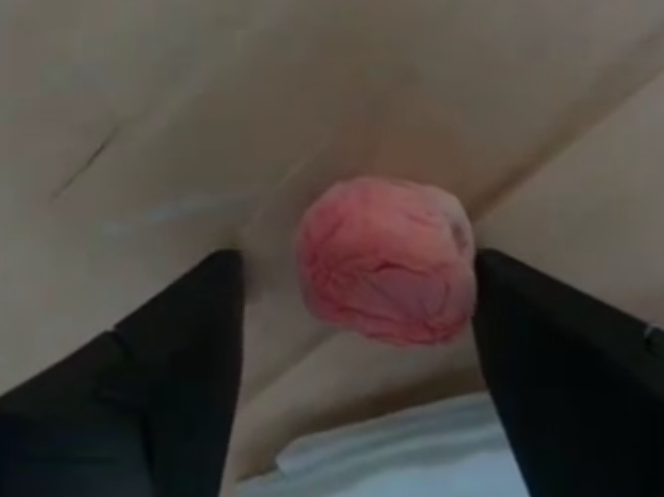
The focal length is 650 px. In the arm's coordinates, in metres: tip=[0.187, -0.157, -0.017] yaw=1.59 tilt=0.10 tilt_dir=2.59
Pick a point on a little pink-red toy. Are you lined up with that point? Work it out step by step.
Little pink-red toy: at (384, 245)
Spot straight below the gripper: (358, 283)
Gap right in the image: about 0.001 m
Gap up in the image: about 0.015 m
Image right, in the arm's axes = (cos(yaw), sin(yaw)) = (cos(1.59), sin(1.59)) = (-0.019, 1.000)
Image up, in the arm's axes = (-sin(yaw), cos(yaw)) = (-1.000, -0.019)
Move = gap right * image right + gap up * image up = 0.001 * (-0.019, 1.000) + 0.015 * (-1.000, -0.019) = (-0.015, 0.001) m
New position = tip + move = (0.187, -0.157) + (-0.015, 0.001) = (0.172, -0.156) m
Length of the move = sqrt((-0.015)^2 + 0.001^2) = 0.015 m
Lined up (within 0.02 m)? 0.015 < 0.02, so yes
